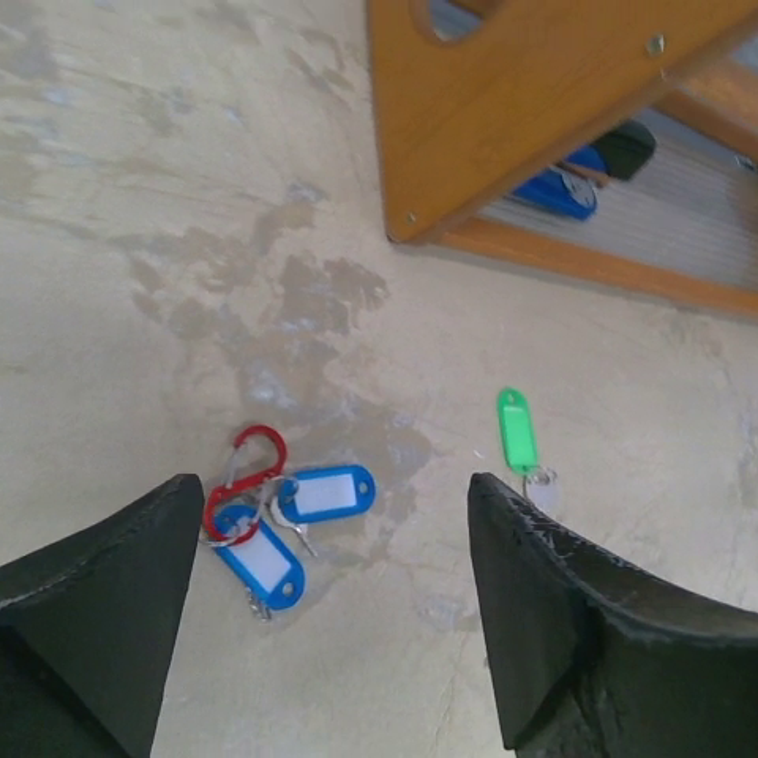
If the blue-tagged key @ <316, 496> were nudged slightly to the right in the image, would the gap between it and the green-tagged key @ <512, 406> in the photo shrink?
A: no B: yes

B: yes

In image coordinates where x increases rightward, what sign, negative or positive, does the horizontal displacement from the blue-tagged key @ <316, 496> to the green-tagged key @ <512, 406> have?
A: positive B: negative

A: positive

